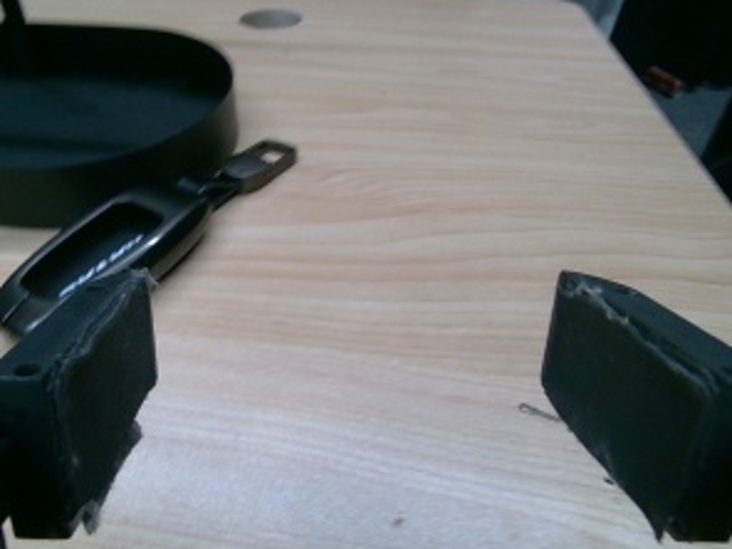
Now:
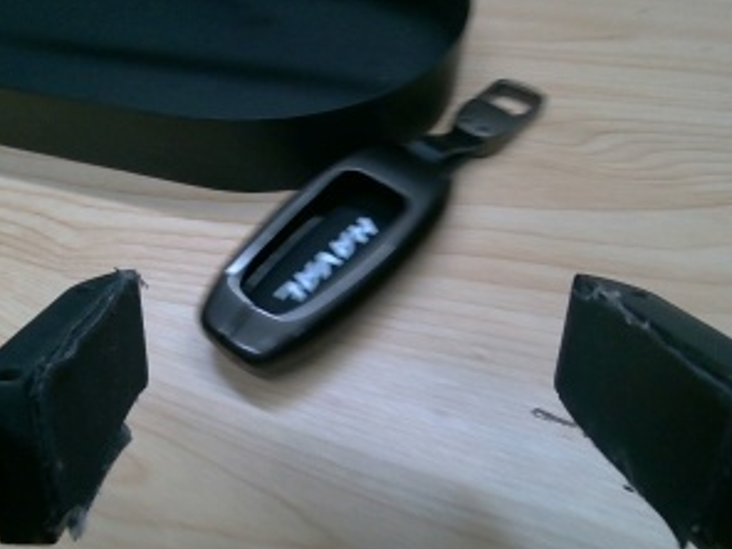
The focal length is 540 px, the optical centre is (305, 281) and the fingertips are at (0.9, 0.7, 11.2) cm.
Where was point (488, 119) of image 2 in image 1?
[247, 165]
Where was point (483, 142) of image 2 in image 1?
[242, 180]
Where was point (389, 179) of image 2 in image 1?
[152, 205]
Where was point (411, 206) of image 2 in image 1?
[167, 221]
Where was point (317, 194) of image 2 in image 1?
[93, 218]
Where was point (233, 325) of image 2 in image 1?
[13, 312]
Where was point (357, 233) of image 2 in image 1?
[129, 245]
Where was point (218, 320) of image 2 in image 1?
[2, 311]
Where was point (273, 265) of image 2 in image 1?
[58, 271]
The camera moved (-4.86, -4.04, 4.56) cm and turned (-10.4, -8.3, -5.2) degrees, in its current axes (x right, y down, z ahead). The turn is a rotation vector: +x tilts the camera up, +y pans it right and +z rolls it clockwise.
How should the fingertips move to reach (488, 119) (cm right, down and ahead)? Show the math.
Same point in image 1: (247, 165)
Lens distortion: small
Corrected for the turn = (247, 165) rotated by (10.4, 8.3, 5.2) degrees = (340, 56)
Parallax in x = 340 - 488 = -148 px
Pixels from centre = 340 - 305 = 35 px
Depth = (focal length × move right - pixels from centre × move ahead) / parallax = (540 × (-4.86) - 35 × 4.56) / (-148) = (-2624.4 - 159.6) / (-148) = -2784 / (-148) = 18.8 cm
Right of the camera = (x - centre x) × depth / focal length = (488 - 305) × 18.8 / 540 = 6.4 cm
Down from the camera = (y - centre y) × depth / focal length = (119 - 281) × 18.8 / 540 = -5.6 cm
From the fingertips = (right, down, depth) - fingertips = (6.4, -5.6, 18.8) - (0.9, 0.7, 11.2) = (5.5, -6.3, 7.6) cm
Would closing now pinch that exact spot? no
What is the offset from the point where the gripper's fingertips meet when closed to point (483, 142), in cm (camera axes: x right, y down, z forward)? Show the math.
Same point in image 1: (242, 180)
Lens distortion: small
Corrected for the turn = (242, 180) rotated by (10.4, 8.3, 5.2) degrees = (334, 73)
Parallax in x = 334 - 483 = -149 px
Pixels from centre = 334 - 305 = 29 px
Depth = (focal length × move right - pixels from centre × move ahead) / parallax = (540 × (-4.86) - 29 × 4.56) / (-149) = (-2624.4 - 132.24) / (-149) = -2756.64 / (-149) = 18.5 cm
Right of the camera = (x - centre x) × depth / focal length = (483 - 305) × 18.5 / 540 = 6.1 cm
Down from the camera = (y - centre y) × depth / focal length = (142 - 281) × 18.5 / 540 = -4.8 cm
From the fingertips = (right, down, depth) - fingertips = (6.1, -4.8, 18.5) - (0.9, 0.7, 11.2) = (5.2, -5.5, 7.3) cm
Would closing now pinch that exact spot? no
